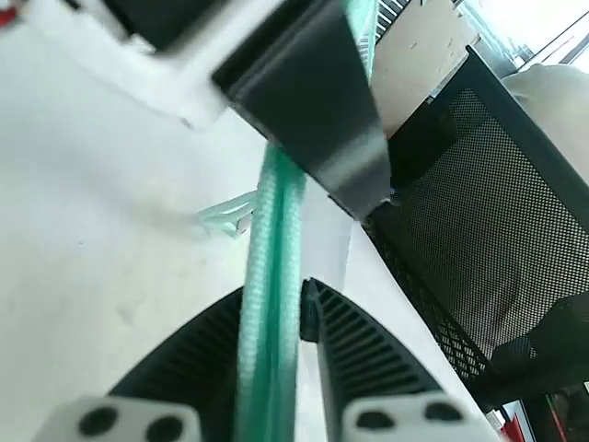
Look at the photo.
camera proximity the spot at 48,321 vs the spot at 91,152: The spot at 48,321
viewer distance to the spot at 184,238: 31.9 centimeters
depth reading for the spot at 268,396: 9.9 centimeters
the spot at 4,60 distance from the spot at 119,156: 9.9 centimeters
